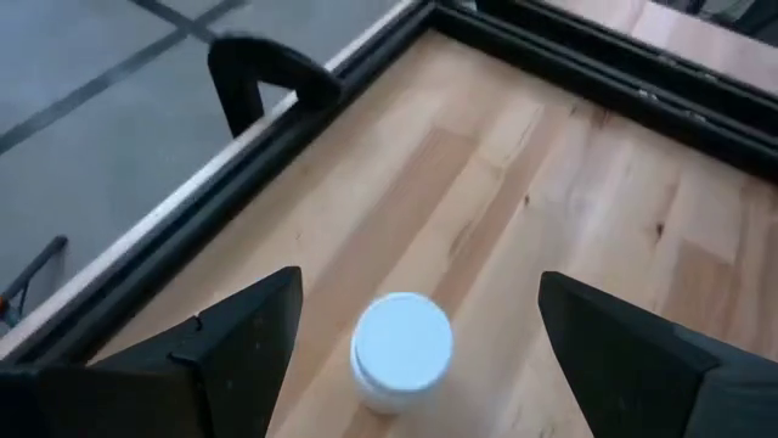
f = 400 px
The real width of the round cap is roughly 3.5 centimeters.
